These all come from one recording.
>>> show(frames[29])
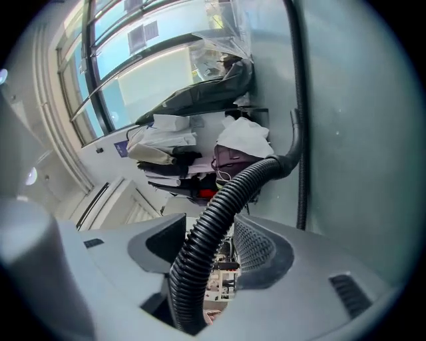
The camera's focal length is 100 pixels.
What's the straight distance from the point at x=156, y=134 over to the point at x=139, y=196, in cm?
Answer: 204.4
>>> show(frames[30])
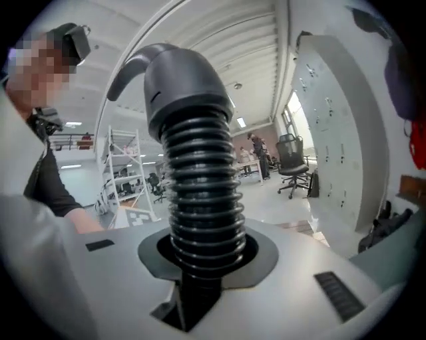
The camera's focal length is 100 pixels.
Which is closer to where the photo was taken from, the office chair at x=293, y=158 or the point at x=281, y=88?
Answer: office chair at x=293, y=158
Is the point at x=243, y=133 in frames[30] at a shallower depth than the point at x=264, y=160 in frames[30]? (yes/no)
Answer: no
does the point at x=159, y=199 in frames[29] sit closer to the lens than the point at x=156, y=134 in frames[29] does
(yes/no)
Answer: no
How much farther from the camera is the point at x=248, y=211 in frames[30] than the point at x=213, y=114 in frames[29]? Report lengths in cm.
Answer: 46.2
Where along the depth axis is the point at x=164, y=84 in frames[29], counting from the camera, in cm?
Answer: 112.1
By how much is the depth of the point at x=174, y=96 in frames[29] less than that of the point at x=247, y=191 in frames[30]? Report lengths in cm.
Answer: 190.5
